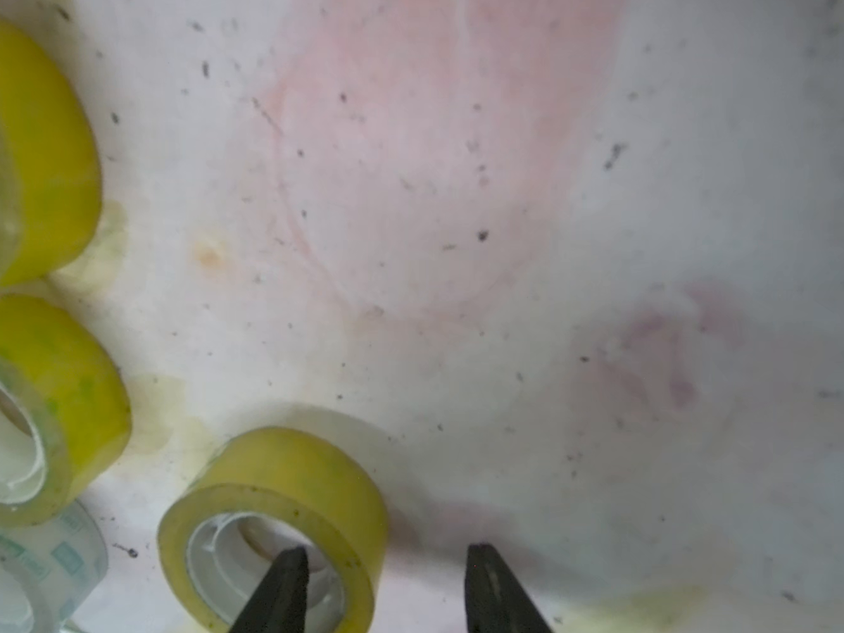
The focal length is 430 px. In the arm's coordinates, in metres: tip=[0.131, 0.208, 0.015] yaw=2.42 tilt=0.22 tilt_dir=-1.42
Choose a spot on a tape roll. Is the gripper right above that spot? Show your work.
Tape roll: pixel (300, 476)
Going straight down, the gripper lands at: (384, 572)
Error right in the image ≈ -0.016 m
Error up in the image ≈ 0.024 m
Image right, in the arm's axes = (cos(yaw), sin(yaw)) = (cos(2.42), sin(2.42)) = (-0.751, 0.661)
Image up, in the arm's axes = (-sin(yaw), cos(yaw)) = (-0.661, -0.751)
Move = error right × image right + error up × image up = -0.016 × (-0.751, 0.661) + 0.024 × (-0.661, -0.751) = (-0.004, -0.029) m
Target = tip + move = (0.131, 0.208) + (-0.004, -0.029) = (0.127, 0.179) m
Length of the move = √((-0.004)² + (-0.029)²) = 0.029 m
Lined up (within 0.02 m)? 0.029 ≥ 0.02, so no
